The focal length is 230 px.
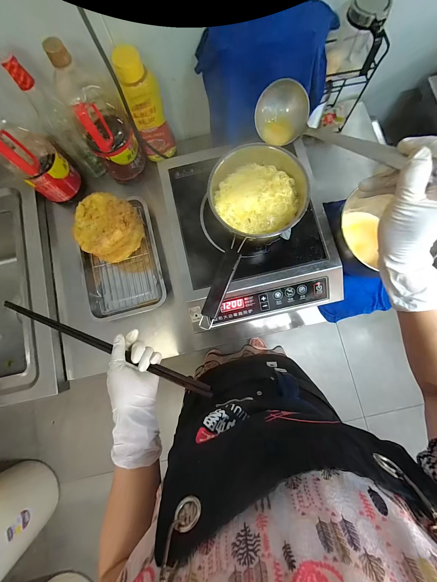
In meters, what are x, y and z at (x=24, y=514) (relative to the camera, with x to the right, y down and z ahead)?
(-0.887, 1.024, 1.049)

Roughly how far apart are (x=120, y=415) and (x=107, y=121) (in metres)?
0.59

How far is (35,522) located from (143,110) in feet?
5.82

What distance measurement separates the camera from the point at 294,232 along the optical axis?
52.9cm

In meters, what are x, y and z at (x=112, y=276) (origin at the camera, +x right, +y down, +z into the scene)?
(-0.291, -0.040, 0.632)

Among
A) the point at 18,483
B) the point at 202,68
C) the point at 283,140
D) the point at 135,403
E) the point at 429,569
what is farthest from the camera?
the point at 18,483

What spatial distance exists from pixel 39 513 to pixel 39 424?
444 millimetres

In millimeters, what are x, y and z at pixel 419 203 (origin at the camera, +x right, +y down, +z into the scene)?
(191, -84, 218)

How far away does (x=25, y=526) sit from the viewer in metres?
1.04

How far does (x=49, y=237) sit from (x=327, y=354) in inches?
55.17

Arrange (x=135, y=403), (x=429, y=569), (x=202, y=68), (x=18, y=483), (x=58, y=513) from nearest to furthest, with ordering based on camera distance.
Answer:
(x=429, y=569), (x=135, y=403), (x=202, y=68), (x=18, y=483), (x=58, y=513)

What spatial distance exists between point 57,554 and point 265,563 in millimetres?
1994

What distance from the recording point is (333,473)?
0.20m

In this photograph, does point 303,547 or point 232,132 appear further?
point 232,132

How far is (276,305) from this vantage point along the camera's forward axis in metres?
0.52

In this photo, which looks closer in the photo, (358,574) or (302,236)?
(358,574)

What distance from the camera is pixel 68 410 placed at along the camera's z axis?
141.1 centimetres

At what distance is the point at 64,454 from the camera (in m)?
1.40

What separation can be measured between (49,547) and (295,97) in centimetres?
224.7

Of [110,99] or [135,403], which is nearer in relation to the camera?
[135,403]

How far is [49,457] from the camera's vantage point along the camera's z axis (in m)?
1.38

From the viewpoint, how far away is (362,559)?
0.15 m

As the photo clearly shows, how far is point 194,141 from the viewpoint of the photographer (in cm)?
63.7
